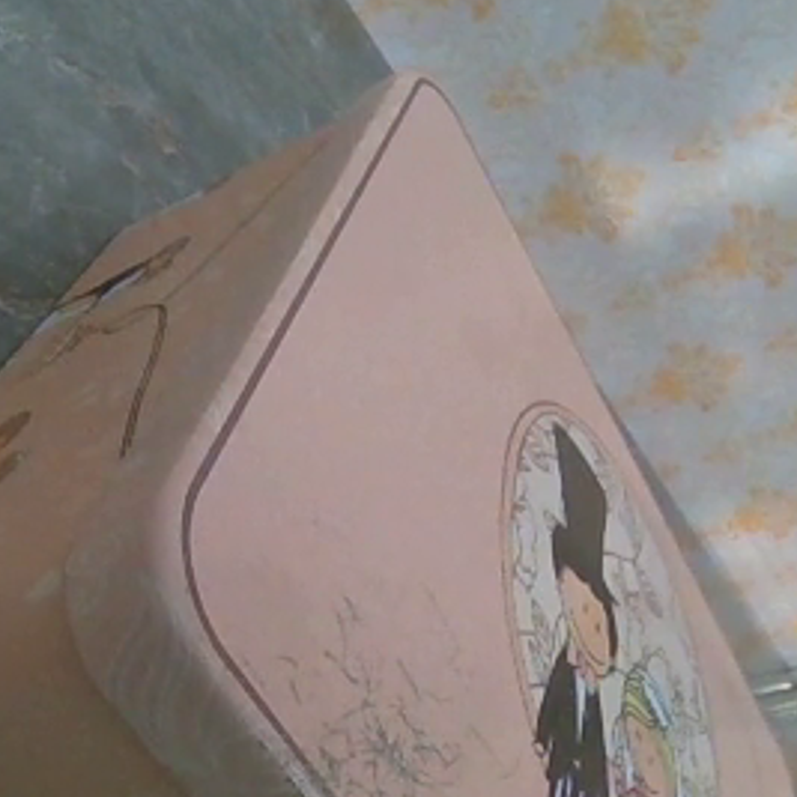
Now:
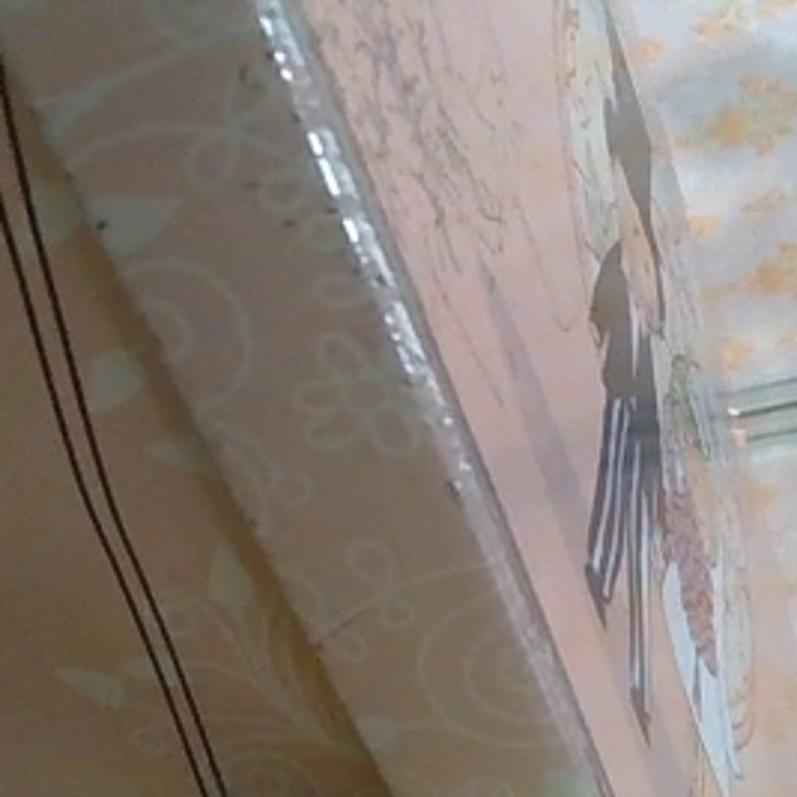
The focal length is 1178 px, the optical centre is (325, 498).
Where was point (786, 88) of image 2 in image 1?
out of view
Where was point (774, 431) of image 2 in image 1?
out of view
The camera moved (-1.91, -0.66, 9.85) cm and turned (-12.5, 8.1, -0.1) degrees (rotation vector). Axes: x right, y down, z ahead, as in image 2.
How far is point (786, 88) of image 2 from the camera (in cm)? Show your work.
Same point in image 1: out of view, so can't triangulate
Estimated depth: about 58.1 cm
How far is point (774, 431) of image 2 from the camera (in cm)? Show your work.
Same point in image 1: out of view, so can't triangulate
Estimated depth: about 82.4 cm
